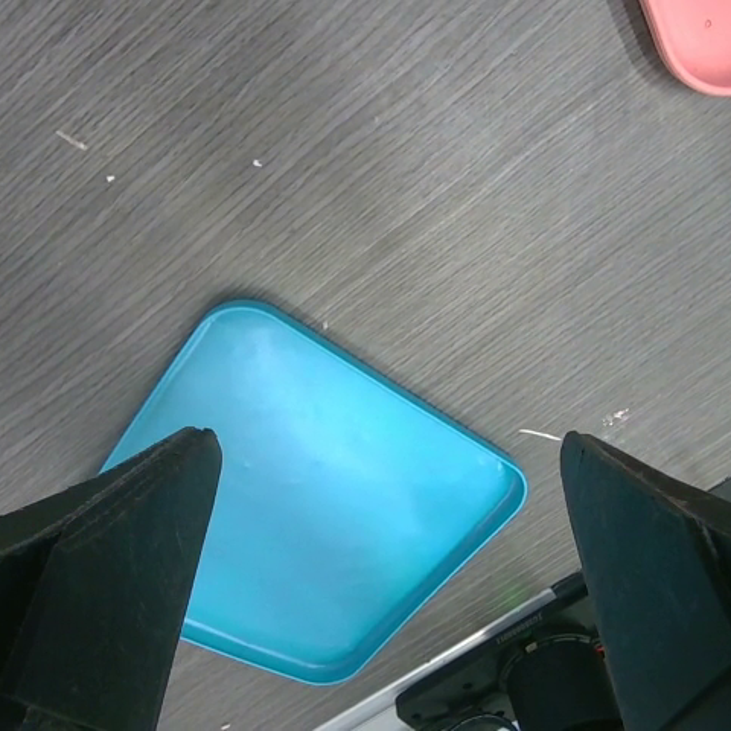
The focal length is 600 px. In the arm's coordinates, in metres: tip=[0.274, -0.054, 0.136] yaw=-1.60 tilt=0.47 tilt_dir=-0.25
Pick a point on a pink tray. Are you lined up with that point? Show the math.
Pink tray: at (727, 46)
Where the gripper would land: (359, 295)
Offset right in the image ≈ 0.146 m
Offset up in the image ≈ 0.099 m
Image right, in the arm's axes = (cos(yaw), sin(yaw)) = (cos(-1.60), sin(-1.60)) = (-0.029, -1.000)
Image up, in the arm's axes = (-sin(yaw), cos(yaw)) = (1.000, -0.029)
Move = offset right × image right + offset up × image up = 0.146 × (-0.029, -1.000) + 0.099 × (1.000, -0.029) = (0.095, -0.149) m
Target = tip + move = (0.274, -0.054) + (0.095, -0.149) = (0.369, -0.203) m
Length of the move = √(0.095² + (-0.149)²) = 0.177 m
Lined up (within 0.02 m)? 0.177 ≥ 0.02, so no
